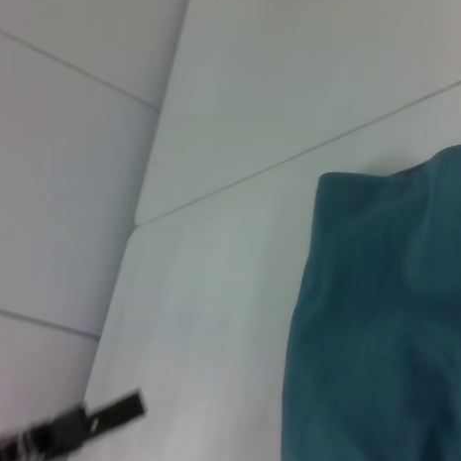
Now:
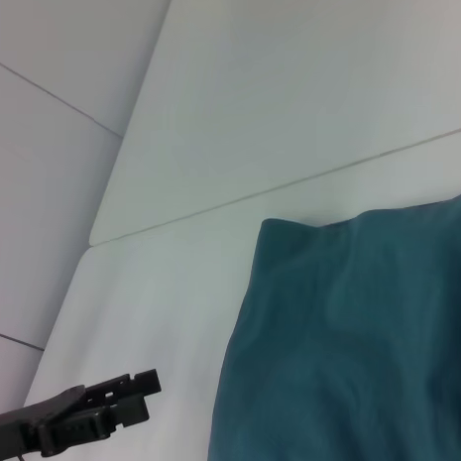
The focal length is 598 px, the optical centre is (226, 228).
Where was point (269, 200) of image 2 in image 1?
[324, 154]
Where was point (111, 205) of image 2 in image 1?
[154, 182]
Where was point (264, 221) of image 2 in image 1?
[321, 177]
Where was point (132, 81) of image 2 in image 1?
[165, 51]
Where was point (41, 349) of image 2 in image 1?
[97, 338]
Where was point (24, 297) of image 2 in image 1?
[75, 285]
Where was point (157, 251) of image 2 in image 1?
[205, 224]
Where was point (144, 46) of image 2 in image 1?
[174, 11]
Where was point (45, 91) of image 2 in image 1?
[76, 70]
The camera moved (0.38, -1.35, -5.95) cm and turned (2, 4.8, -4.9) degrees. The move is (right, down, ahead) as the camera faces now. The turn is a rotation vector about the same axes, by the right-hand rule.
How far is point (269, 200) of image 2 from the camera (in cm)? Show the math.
Match in image 1: (324, 154)
Lens distortion: small
Corrected for the turn = (324, 154) rotated by (-2, -4.8, 4.9) degrees = (278, 182)
Parallax in y = 182 - 200 = -18 px
Pixels from centre = 182 - 228 = -46 px
Depth = (focal length · move down - pixels from centre · move ahead) / parallax = (598 · (-1.35) - (-46) · (-5.95)) / (-18) = (-807.3 - 273.7) / (-18) = -1081 / (-18) = 60.1 cm
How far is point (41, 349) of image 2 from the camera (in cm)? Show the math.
Match in image 1: (97, 338)
Lens distortion: small
Corrected for the turn = (97, 338) rotated by (-2, -4.8, 4.9) degrees = (32, 348)
Parallax in x = 32 - 41 = -9 px, too small to triangulate
Estimated depth ≈ 95.4 cm
